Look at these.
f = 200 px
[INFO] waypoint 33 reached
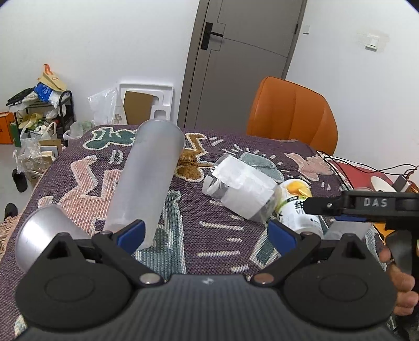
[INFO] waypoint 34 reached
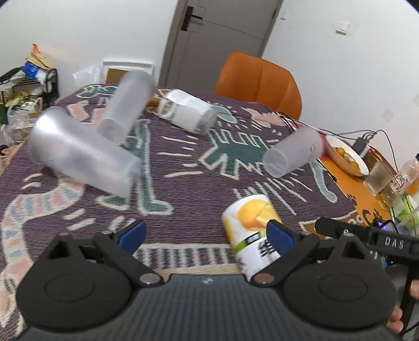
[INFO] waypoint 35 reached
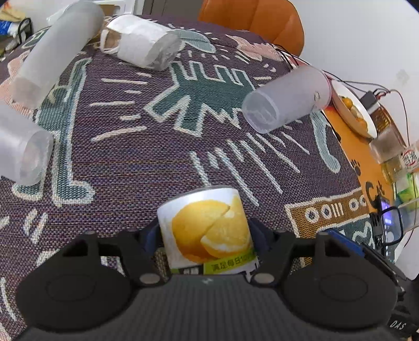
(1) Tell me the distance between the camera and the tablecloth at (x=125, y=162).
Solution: 17.1 cm
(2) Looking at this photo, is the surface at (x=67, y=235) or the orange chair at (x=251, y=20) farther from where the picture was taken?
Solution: the orange chair at (x=251, y=20)
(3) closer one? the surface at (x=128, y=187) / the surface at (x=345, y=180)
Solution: the surface at (x=128, y=187)
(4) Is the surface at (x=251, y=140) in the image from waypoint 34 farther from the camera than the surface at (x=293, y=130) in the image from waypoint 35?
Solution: yes
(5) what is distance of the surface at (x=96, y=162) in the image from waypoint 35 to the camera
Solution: 16.1 cm
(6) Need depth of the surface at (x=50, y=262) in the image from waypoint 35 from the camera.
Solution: 5.4 cm
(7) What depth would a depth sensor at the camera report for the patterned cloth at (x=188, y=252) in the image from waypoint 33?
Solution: 21.9 cm
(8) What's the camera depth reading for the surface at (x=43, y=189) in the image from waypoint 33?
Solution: 23.2 cm
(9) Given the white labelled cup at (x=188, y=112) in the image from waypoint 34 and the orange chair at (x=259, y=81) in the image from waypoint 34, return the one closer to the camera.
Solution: the white labelled cup
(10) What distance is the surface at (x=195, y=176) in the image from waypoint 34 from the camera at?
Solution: 29.1 cm
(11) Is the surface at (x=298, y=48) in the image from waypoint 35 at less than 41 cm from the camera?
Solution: no
